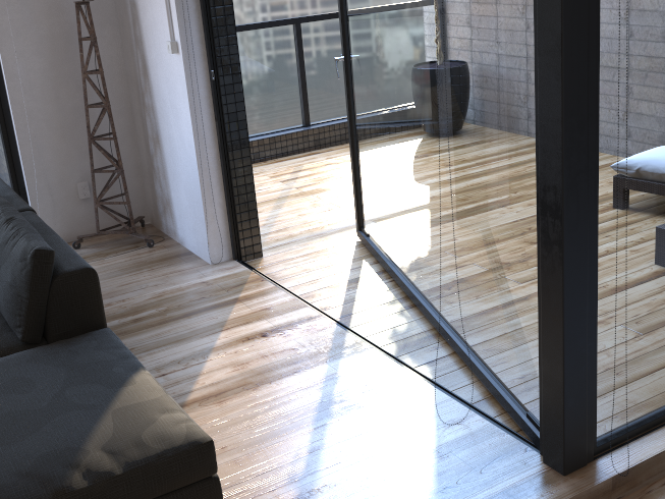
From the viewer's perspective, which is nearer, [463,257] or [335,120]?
[463,257]

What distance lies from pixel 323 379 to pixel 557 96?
1.61 metres

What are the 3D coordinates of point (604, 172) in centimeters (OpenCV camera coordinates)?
(80, -23, 264)

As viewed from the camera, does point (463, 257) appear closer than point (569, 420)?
No

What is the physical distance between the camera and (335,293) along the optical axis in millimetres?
4487

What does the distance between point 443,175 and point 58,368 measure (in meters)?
1.61

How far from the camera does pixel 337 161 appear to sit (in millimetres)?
6975

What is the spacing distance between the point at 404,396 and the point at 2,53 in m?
3.15

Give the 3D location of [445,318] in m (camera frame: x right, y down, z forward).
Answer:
(0.48, 0.29, 3.86)

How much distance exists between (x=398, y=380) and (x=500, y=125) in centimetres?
112

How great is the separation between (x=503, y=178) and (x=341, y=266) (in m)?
1.95

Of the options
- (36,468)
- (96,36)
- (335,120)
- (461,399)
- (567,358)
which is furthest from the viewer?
(335,120)

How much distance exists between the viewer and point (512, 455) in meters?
2.97

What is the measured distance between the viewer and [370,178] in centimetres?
477

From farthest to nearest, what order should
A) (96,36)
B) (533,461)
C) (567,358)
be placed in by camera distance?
1. (96,36)
2. (533,461)
3. (567,358)

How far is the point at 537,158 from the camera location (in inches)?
103

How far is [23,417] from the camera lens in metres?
2.72

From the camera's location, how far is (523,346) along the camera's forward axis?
305 cm

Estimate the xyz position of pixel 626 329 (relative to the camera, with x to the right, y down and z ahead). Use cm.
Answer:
(86, 23, 263)

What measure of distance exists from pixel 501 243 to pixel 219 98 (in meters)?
2.13

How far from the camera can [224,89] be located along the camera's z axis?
4.71 m

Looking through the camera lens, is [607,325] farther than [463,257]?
No

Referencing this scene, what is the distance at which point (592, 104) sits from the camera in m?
2.50
